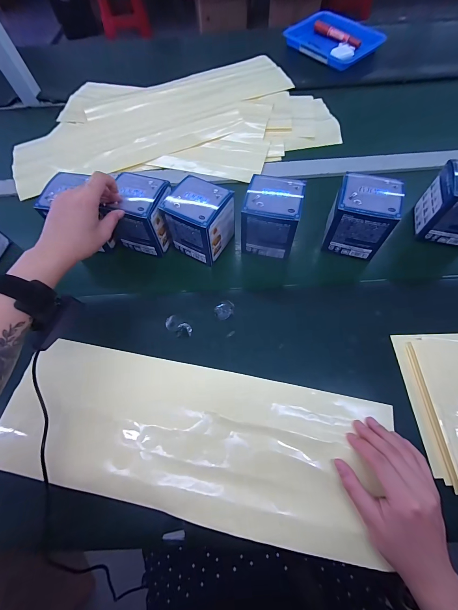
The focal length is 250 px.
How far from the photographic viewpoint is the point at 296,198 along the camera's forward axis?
351mm

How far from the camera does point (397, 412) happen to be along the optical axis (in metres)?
0.316

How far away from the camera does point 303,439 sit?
0.300 m

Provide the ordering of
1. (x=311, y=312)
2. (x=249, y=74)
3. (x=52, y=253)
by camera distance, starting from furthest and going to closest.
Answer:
1. (x=249, y=74)
2. (x=311, y=312)
3. (x=52, y=253)

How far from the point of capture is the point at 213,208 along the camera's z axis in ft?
1.141

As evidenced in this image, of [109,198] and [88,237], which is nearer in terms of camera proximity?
[88,237]

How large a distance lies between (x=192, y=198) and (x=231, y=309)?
0.169 metres

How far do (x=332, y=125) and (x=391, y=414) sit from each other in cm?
56.8

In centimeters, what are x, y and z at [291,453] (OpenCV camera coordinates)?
(7.3, 17.3, 29.5)

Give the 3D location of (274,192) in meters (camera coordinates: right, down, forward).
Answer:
(0.065, -0.160, 0.359)

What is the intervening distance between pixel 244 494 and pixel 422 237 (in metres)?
0.465

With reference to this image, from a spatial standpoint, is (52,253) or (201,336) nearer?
(52,253)

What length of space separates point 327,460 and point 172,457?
0.178 metres

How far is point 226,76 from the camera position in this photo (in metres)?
0.659

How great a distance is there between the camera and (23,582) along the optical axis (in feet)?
1.850

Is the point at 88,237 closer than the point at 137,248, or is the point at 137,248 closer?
the point at 88,237

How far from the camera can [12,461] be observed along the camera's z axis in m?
0.308

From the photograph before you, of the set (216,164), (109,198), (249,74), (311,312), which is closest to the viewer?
(109,198)

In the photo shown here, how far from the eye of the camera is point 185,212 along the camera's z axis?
1.165 ft

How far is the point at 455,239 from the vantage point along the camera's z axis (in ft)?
1.335

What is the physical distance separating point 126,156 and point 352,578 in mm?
838

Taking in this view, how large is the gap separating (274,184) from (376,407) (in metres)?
0.329

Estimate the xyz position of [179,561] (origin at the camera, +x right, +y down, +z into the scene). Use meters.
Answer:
(-0.078, 0.403, 0.399)
